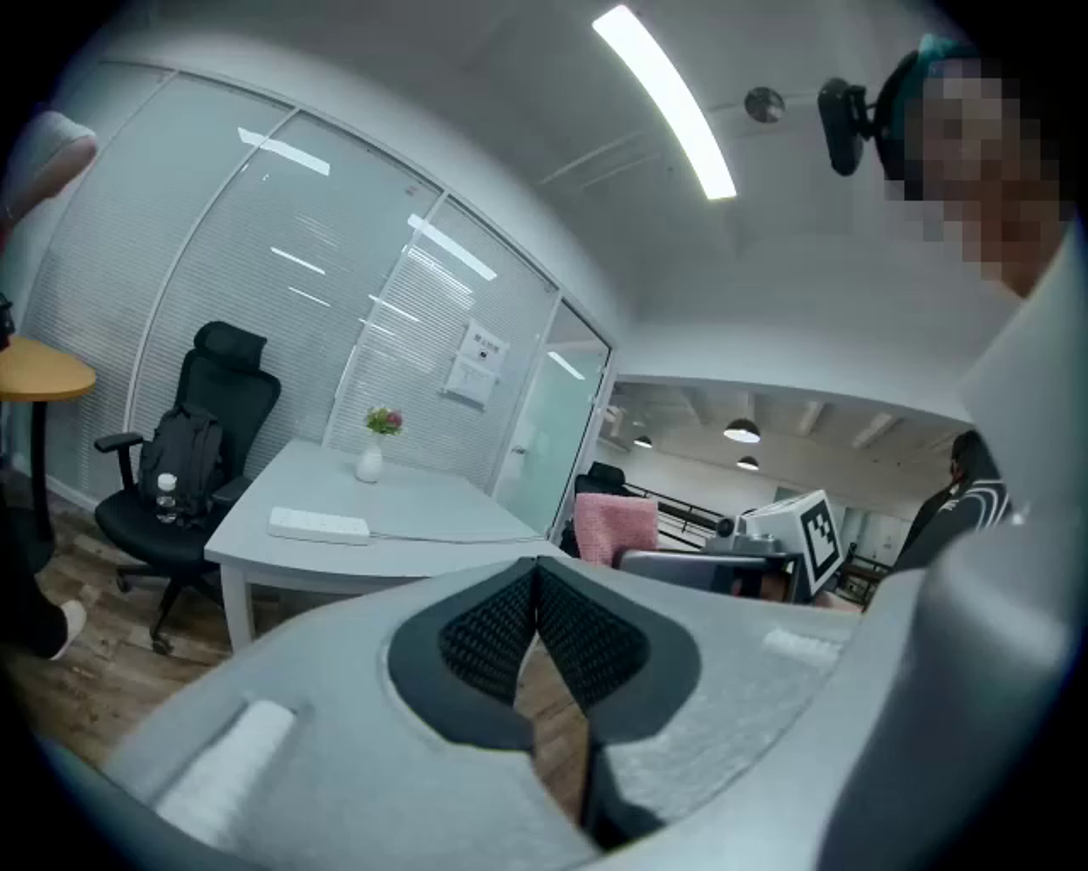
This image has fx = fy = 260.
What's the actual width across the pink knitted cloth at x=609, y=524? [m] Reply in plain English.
Just about 0.04 metres.

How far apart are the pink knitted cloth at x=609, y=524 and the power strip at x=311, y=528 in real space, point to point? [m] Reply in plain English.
It comes to 0.62 metres.

